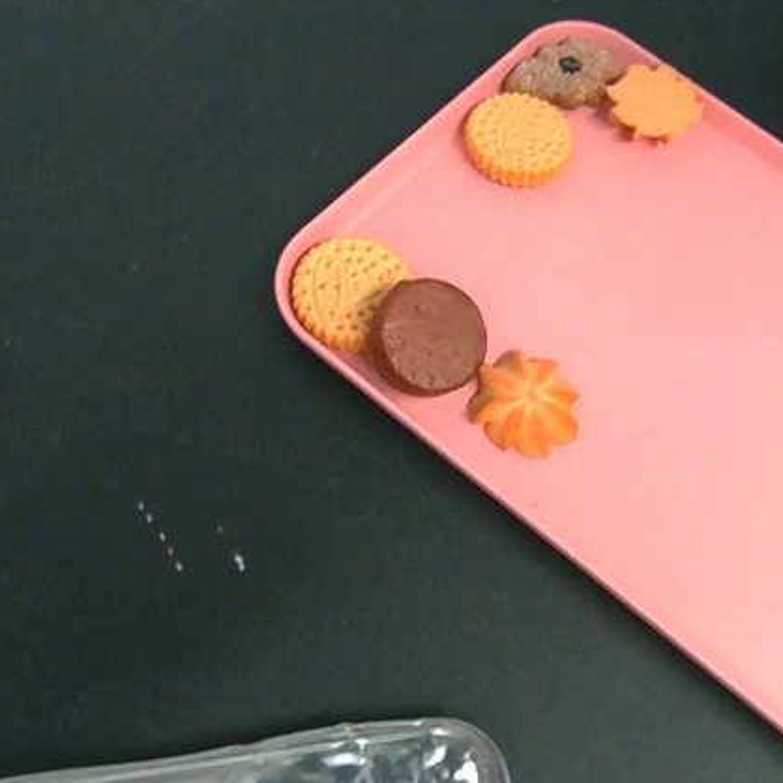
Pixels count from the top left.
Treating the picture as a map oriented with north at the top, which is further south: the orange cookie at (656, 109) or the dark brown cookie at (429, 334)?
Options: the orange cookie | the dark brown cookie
the dark brown cookie
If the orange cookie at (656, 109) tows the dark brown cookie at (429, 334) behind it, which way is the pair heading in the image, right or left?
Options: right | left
right
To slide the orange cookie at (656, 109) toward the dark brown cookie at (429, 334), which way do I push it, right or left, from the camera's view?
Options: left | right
left
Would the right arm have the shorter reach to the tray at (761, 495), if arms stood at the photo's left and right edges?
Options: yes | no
yes
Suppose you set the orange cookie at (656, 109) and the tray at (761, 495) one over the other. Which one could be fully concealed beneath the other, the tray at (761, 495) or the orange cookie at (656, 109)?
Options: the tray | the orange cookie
the orange cookie
